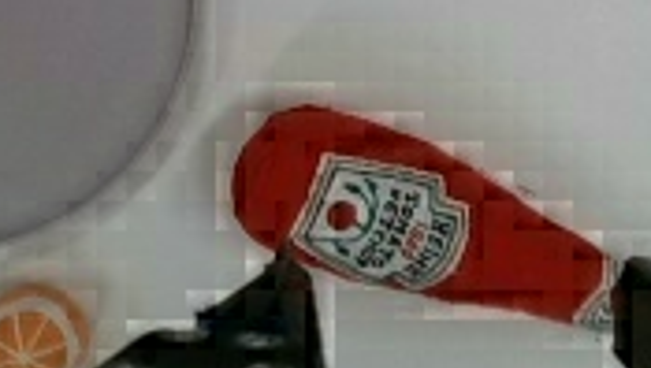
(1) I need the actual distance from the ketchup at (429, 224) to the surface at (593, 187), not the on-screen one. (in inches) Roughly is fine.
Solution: Best guess: 4 in.
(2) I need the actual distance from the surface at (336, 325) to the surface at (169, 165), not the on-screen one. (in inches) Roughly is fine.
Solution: Best guess: 4 in.
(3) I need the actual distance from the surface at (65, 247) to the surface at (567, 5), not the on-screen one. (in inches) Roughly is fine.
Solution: Best guess: 10 in.
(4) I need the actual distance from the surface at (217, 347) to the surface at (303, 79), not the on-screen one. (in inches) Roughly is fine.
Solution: Best guess: 16 in.
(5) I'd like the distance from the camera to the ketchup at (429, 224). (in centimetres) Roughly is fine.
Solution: Approximately 51 cm.
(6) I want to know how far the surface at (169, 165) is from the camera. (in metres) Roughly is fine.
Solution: The surface at (169, 165) sits about 0.54 m away.
